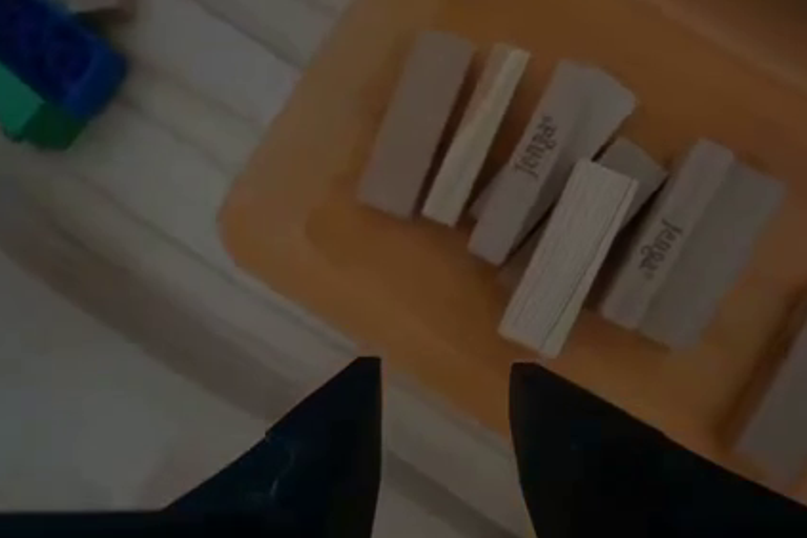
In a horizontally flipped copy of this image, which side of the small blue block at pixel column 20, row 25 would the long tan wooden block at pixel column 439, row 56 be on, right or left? left
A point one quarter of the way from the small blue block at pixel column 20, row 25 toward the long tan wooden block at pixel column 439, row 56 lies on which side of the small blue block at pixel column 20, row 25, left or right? right
